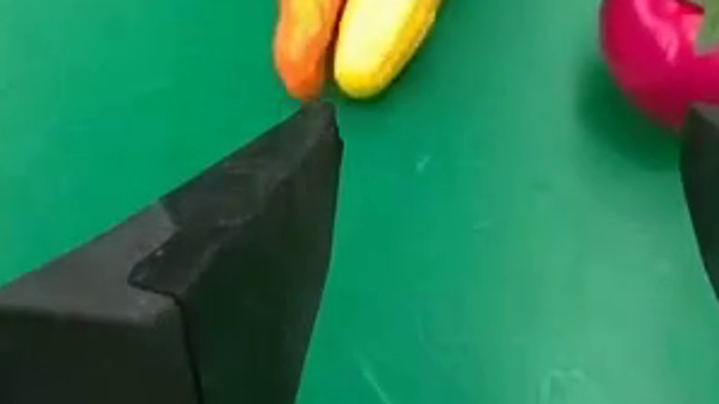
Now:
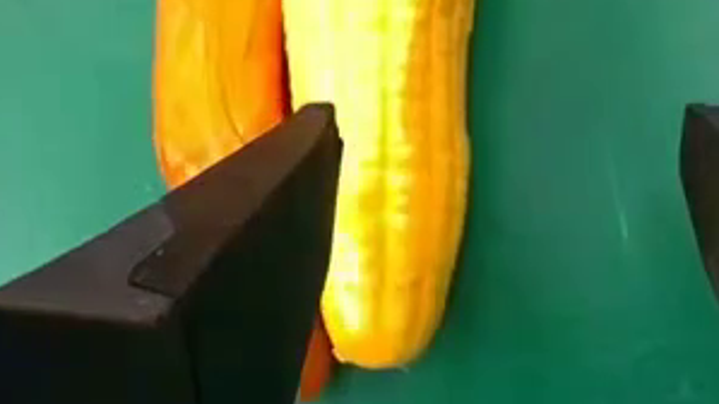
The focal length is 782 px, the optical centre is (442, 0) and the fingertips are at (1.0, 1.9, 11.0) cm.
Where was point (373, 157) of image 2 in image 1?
out of view
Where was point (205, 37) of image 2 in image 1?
out of view
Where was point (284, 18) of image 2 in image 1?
out of view
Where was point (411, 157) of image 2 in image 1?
[413, 1]
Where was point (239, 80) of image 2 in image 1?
out of view
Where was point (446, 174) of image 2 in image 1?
[422, 19]
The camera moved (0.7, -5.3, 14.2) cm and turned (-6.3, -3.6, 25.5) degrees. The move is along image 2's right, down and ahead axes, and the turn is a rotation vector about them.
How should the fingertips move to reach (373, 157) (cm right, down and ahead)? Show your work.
Same point in image 1: out of view, so can't triangulate
Depth ≈ 13.9 cm
Right of the camera = (x - centre x) · depth / focal length = (373 - 442) · 13.9 / 782 = -1.2 cm
Down from the camera = (y - centre y) · depth / focal length = (157 - 0) · 13.9 / 782 = 2.8 cm
Offset = (right, down, depth) - fingertips = (-1.2, 2.8, 13.9) - (1.0, 1.9, 11.0) = (-2.2, 0.9, 2.9) cm
Would the fingertips close on that exact spot? no
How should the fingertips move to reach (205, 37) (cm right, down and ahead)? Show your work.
Same point in image 1: out of view, so can't triangulate
Depth ≈ 15.8 cm
Right of the camera = (x - centre x) · depth / focal length = (205 - 442) · 15.8 / 782 = -4.8 cm
Down from the camera = (y - centre y) · depth / focal length = (37 - 0) · 15.8 / 782 = 0.7 cm
Offset = (right, down, depth) - fingertips = (-4.8, 0.7, 15.8) - (1.0, 1.9, 11.0) = (-5.8, -1.2, 4.8) cm
Would the fingertips close on that exact spot? no
